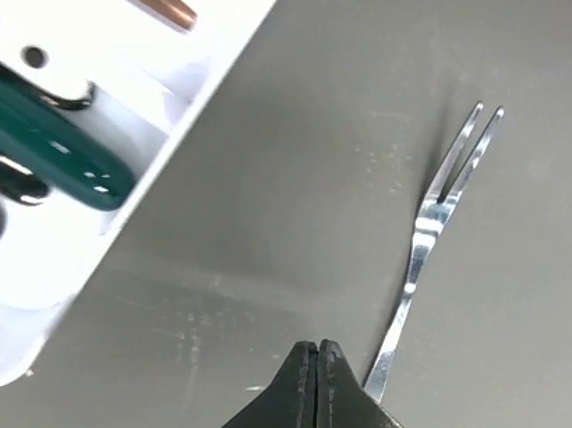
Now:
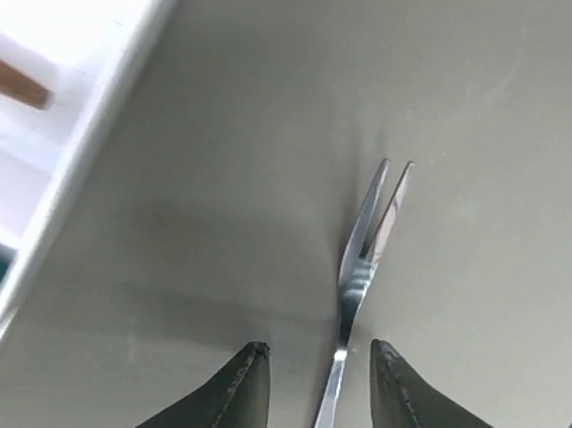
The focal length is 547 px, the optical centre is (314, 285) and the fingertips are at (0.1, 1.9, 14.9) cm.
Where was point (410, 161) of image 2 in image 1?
[500, 106]
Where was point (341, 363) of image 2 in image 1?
[406, 303]
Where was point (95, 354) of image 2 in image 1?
[185, 274]
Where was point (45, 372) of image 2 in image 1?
[138, 286]
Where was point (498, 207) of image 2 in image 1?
[567, 167]
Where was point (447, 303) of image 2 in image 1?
[510, 254]
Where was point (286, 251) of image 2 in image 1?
[373, 188]
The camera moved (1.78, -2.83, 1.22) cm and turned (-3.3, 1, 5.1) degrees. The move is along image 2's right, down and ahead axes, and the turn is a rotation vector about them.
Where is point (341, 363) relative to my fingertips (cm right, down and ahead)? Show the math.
Match in image 1: (406, 303)
Lens distortion: small
With the camera's turn undone = (406, 303) rotated by (3.3, -1, -5.1) degrees = (396, 264)
Parallax in y = 264 − 363 = -99 px
Pixels from centre = 264 − 285 = -21 px
Depth = (focal length × move down − pixels from centre × move ahead) / parallax = (547 × (-2.83) − (-21) × 1.22) / (-99) = (-1548.01 − (-25.62)) / (-99) = -1522.39 / (-99) = 15.4 cm
Right of the camera = (x − centre x) × depth / focal length = (341 − 314) × 15.4 / 547 = 0.8 cm
Down from the camera = (y − centre y) × depth / focal length = (363 − 285) × 15.4 / 547 = 2.2 cm
From the fingertips = (right, down, depth) − fingertips = (0.8, 2.2, 15.4) − (0.1, 1.9, 14.9) = (0.7, 0.3, 0.5) cm
Would closing now pinch that exact spot? yes
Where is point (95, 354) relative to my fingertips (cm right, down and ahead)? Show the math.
Match in image 1: (185, 274)
Lens distortion: small
With the camera's turn undone = (185, 274) rotated by (3.3, -1, -5.1) degrees = (173, 254)
Parallax in y = 254 − 354 = -100 px
Pixels from centre = 254 − 285 = -31 px
Depth = (focal length × move down − pixels from centre × move ahead) / parallax = (547 × (-2.83) − (-31) × 1.22) / (-100) = (-1548.01 − (-37.82)) / (-100) = -1510.19 / (-100) = 15.1 cm
Right of the camera = (x − centre x) × depth / focal length = (95 − 314) × 15.1 / 547 = -6.0 cm
Down from the camera = (y − centre y) × depth / focal length = (354 − 285) × 15.1 / 547 = 1.9 cm
From the fingertips = (right, down, depth) − fingertips = (-6.0, 1.9, 15.1) − (0.1, 1.9, 14.9) = (-6.1, 0.0, 0.2) cm
Would closing now pinch that exact spot? no
